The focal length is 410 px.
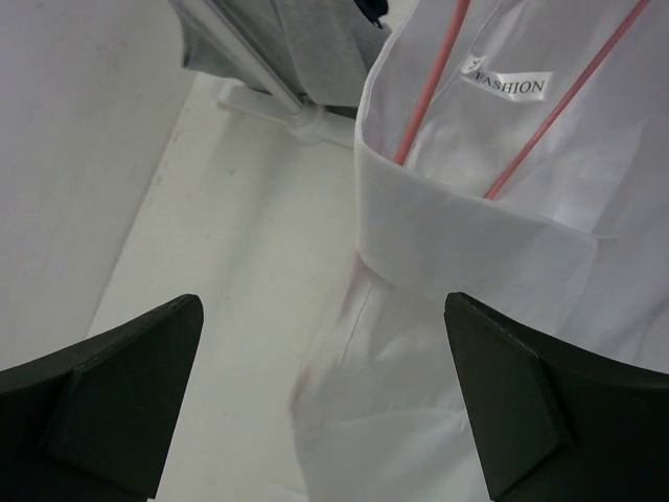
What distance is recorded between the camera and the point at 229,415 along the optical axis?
1.633 feet

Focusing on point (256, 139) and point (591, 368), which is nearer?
point (591, 368)

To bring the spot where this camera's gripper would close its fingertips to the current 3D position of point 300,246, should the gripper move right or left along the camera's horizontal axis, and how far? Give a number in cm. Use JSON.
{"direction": "left", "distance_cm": 3.9}

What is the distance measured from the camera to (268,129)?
0.564 m

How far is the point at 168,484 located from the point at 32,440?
544 millimetres

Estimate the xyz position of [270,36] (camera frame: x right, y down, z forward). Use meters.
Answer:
(-0.064, -0.209, 0.384)

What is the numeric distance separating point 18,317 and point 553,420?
68.2 cm

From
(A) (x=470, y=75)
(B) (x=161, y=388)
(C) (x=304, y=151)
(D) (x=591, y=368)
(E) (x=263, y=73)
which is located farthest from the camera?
(C) (x=304, y=151)

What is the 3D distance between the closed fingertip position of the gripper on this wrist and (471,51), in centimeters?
12.7

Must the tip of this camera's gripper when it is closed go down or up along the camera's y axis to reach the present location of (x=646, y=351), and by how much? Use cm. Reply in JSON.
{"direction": "down", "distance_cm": 6.1}

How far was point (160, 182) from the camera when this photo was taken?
0.643m

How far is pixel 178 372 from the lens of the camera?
0.129 metres

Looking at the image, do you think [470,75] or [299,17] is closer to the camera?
[470,75]

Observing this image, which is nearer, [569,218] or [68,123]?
[569,218]

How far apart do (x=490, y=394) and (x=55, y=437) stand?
0.323 feet

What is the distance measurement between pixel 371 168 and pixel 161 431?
0.340 ft

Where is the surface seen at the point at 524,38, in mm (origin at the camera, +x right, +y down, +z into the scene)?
(84, -98, 182)

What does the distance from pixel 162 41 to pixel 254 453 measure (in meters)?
0.585

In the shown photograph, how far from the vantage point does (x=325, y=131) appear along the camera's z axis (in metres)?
0.502

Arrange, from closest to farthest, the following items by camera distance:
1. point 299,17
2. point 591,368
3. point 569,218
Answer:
1. point 591,368
2. point 569,218
3. point 299,17

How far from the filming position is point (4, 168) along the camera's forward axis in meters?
0.494

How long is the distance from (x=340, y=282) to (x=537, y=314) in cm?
29.9

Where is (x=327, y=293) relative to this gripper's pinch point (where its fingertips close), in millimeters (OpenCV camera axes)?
(-5, 26, 323)

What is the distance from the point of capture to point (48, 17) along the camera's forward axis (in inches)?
19.05

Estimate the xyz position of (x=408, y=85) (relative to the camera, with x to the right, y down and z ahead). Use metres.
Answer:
(0.028, -0.068, 0.163)

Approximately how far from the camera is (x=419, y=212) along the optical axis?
0.147 m

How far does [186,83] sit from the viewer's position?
2.136ft
